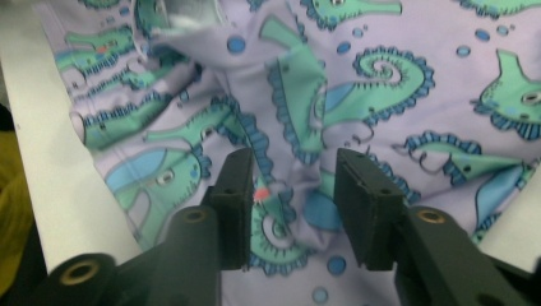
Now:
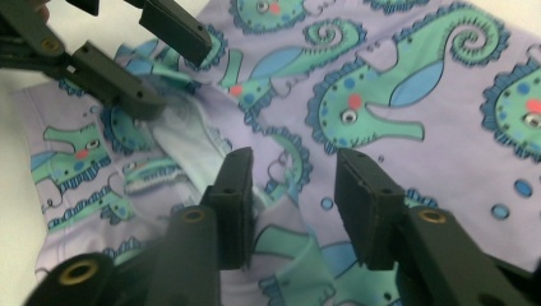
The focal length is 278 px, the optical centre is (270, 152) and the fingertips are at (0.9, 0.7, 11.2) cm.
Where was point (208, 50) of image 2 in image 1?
out of view
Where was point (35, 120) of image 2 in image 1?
[56, 27]
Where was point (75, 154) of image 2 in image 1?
[96, 51]
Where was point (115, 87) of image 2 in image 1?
out of view
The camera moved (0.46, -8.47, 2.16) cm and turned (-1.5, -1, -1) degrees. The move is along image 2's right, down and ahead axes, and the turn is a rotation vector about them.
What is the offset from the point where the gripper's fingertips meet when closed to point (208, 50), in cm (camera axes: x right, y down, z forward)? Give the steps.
Match in image 1: out of view, so can't triangulate
Depth ≈ 15.6 cm
Right of the camera = (x − centre x) × depth / focal length = (208 − 270) × 15.6 / 278 = -3.5 cm
Down from the camera = (y − centre y) × depth / focal length = (50 − 152) × 15.6 / 278 = -5.7 cm
Offset = (right, down, depth) − fingertips = (-3.5, -5.7, 15.6) − (0.9, 0.7, 11.2) = (-4.4, -6.4, 4.4) cm
If I closed now, would that point be between the fingertips? no
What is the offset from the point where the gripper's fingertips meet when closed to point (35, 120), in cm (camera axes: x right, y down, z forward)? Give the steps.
Match in image 1: (56, 27)
Lens distortion: small
Corrected for the turn = (56, 27) rotated by (1.5, 1, 1) degrees = (63, 16)
Disparity in y = 16 − 120 = -104 px
Pixels from centre = 16 − 152 = -136 px
Depth = (focal length × move down − pixels from centre × move ahead) / disparity = (278 × (-8.47) − (-136) × 2.16) / (-104) = (-2354.66 − (-293.76)) / (-104) = -2060.9 / (-104) = 19.8 cm
Right of the camera ≈ -16.9 cm
Down from the camera ≈ -2.3 cm
Offset = (right, down, depth) − fingertips = (-16.9, -2.3, 19.8) − (0.9, 0.7, 11.2) = (-17.8, -3.0, 8.6) cm
If I closed now, would that point be between the fingertips? no
